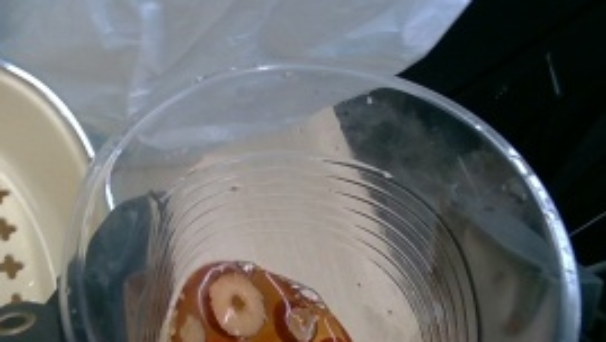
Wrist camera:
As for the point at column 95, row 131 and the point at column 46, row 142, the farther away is the point at column 95, row 131.
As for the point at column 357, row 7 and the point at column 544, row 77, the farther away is the point at column 544, row 77.
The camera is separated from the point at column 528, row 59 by one hundred forty-two centimetres.
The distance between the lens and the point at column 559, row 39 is one hundred thirty-nine centimetres.
